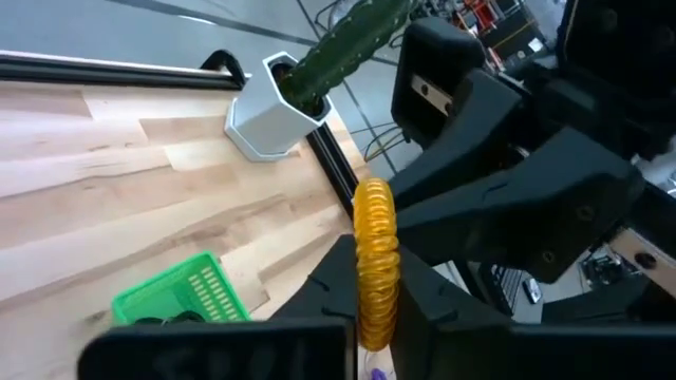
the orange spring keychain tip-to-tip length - 4.5 centimeters
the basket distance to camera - 41.9 centimeters
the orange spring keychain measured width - 1.0 centimeters
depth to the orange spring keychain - 9.3 centimeters
